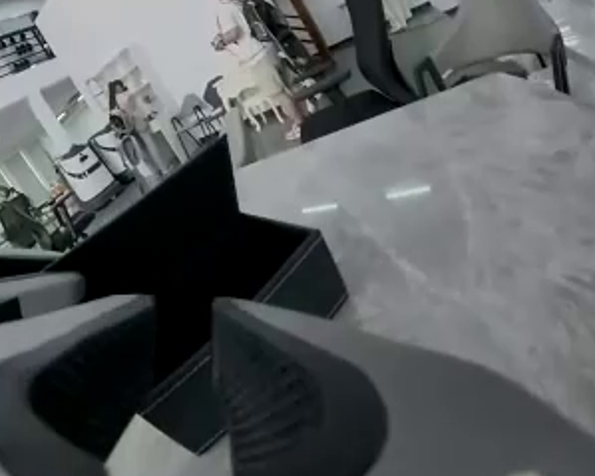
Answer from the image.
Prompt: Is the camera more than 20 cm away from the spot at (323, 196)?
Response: yes

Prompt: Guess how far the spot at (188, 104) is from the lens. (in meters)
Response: It's roughly 3.706 m from the lens.

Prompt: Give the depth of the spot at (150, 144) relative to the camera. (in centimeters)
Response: Maybe 364.7 cm.

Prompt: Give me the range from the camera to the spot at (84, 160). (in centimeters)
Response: 360.6 cm or so.

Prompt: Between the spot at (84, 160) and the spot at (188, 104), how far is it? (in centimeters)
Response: Best guess: 186.0 cm.

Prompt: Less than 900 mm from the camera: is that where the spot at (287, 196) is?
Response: yes

